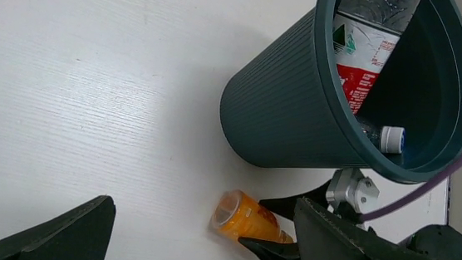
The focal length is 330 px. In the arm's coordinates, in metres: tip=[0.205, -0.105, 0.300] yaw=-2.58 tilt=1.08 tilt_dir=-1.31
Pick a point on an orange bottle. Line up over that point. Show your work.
Orange bottle: at (238, 218)
Going straight down, the gripper lands at: (98, 204)
Error right in the picture ~ 0.165 m
Error up in the picture ~ -0.018 m
Picture right, in the arm's axes = (cos(yaw), sin(yaw)) = (cos(-2.58), sin(-2.58)) = (-0.846, -0.533)
Picture up, in the arm's axes = (-sin(yaw), cos(yaw)) = (0.533, -0.846)
Move = error right * picture right + error up * picture up = 0.165 * (-0.846, -0.533) + (-0.018) * (0.533, -0.846) = (-0.149, -0.073) m
New position = tip + move = (0.205, -0.105) + (-0.149, -0.073) = (0.056, -0.178) m
Length of the move = sqrt((-0.149)**2 + (-0.073)**2) = 0.166 m
Lined up before moving (within 0.02 m)? 0.166 >= 0.02, so no
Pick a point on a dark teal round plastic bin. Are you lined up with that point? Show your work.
Dark teal round plastic bin: at (287, 116)
Going straight down, the gripper lands at: (98, 204)
Error right in the picture ~ 0.159 m
Error up in the picture ~ 0.090 m
Picture right, in the arm's axes = (cos(yaw), sin(yaw)) = (cos(-2.58), sin(-2.58)) = (-0.846, -0.533)
Picture up, in the arm's axes = (-sin(yaw), cos(yaw)) = (0.533, -0.846)
Move = error right * picture right + error up * picture up = 0.159 * (-0.846, -0.533) + 0.090 * (0.533, -0.846) = (-0.087, -0.161) m
New position = tip + move = (0.205, -0.105) + (-0.087, -0.161) = (0.118, -0.266) m
Length of the move = sqrt((-0.087)**2 + (-0.161)**2) = 0.183 m
Lined up (within 0.02 m)? 0.183 >= 0.02, so no
